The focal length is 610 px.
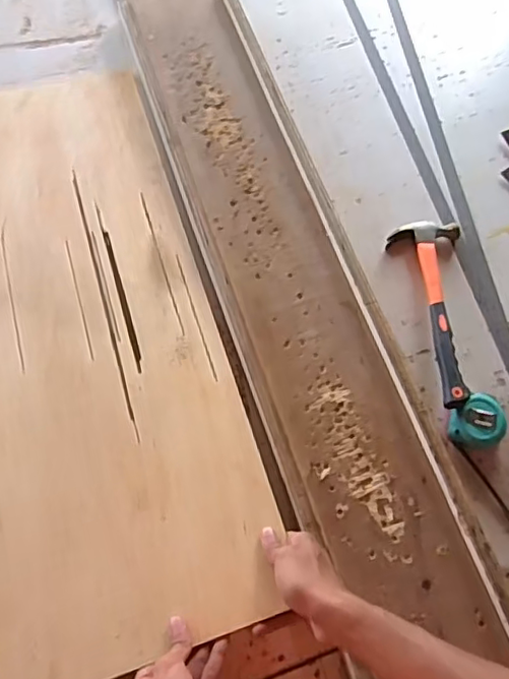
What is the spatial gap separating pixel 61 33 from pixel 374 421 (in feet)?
2.635

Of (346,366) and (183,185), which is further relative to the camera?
(183,185)

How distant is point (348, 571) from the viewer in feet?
2.160

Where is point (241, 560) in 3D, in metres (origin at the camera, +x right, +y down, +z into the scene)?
(-0.013, 0.223, 0.628)

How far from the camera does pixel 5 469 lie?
0.681 meters

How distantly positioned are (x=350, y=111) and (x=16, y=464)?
693mm

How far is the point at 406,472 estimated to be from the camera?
69.7 centimetres

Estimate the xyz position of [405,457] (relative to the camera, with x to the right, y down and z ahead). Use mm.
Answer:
(176, 137, 704)

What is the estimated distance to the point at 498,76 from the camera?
0.975 meters

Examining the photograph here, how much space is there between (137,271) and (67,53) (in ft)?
1.431

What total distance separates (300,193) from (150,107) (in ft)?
0.876

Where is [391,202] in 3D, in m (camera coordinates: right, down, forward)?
(0.201, -0.200, 0.871)

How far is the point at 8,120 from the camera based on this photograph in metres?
0.888

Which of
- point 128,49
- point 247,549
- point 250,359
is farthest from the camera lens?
point 128,49

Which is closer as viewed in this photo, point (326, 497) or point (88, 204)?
point (326, 497)

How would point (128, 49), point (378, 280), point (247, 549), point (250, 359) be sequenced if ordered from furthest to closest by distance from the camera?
1. point (128, 49)
2. point (378, 280)
3. point (250, 359)
4. point (247, 549)

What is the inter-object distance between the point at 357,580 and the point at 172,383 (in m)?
0.298

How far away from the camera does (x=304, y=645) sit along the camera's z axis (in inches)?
25.37

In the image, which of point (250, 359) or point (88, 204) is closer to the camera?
point (250, 359)

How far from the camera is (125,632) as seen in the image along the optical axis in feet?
2.011

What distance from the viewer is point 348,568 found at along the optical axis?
0.660 meters

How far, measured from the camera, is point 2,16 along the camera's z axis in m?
0.991

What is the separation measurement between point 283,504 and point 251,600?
0.339 ft
